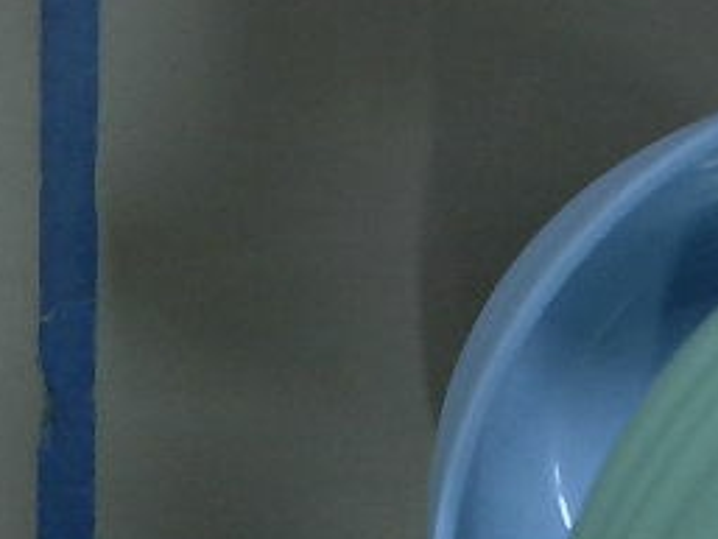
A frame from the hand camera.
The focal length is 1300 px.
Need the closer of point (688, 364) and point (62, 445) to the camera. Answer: Point (688, 364) is closer to the camera.
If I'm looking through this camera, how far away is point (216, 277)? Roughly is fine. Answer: Somewhere near 10 in.
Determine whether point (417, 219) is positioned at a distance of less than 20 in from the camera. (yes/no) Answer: Yes.
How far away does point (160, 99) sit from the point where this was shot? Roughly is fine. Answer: About 9 in from the camera.
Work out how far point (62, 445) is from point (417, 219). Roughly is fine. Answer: 3 in
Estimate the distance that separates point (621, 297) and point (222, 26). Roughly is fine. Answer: They're about 3 in apart.
